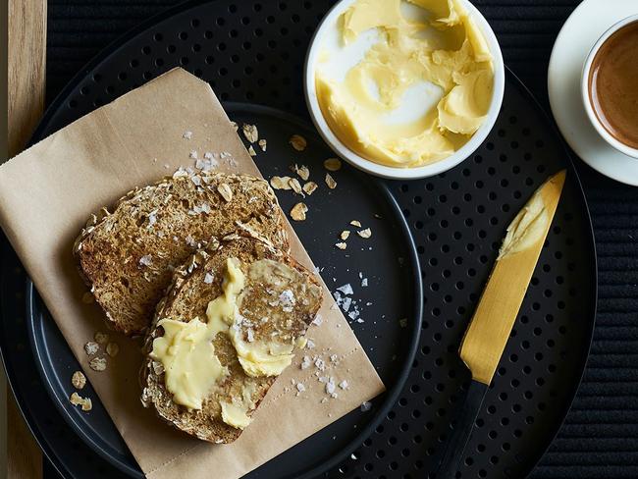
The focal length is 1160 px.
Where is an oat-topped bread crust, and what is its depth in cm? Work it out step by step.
Pixel: (168, 237)
Edges: (87, 282), (266, 182)
Span in the image = √((266 - 87)² + (282 - 182)²) = 205 px
True span ≈ 10.2 cm
Depth = focal length × true span / span in the image = 1160 × 10.2 / 205 = 57.7 cm
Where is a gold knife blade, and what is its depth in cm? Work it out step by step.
Pixel: (508, 282)
Edges: (473, 378), (563, 170)
Span in the image = √((563 - 473)² + (378 - 170)²) = 227 px
True span ≈ 11.6 cm
Depth = focal length × true span / span in the image = 1160 × 11.6 / 227 = 59.3 cm
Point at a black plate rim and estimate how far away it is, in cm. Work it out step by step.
Pixel: (388, 394)
Edges: (52, 399), (420, 276)
Span in the image = √((420 - 52)² + (399 - 276)²) = 388 px
True span ≈ 19.5 cm
Depth = focal length × true span / span in the image = 1160 × 19.5 / 388 = 58.3 cm
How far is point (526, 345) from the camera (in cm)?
60.2
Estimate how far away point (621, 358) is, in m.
0.612
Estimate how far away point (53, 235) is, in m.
0.578
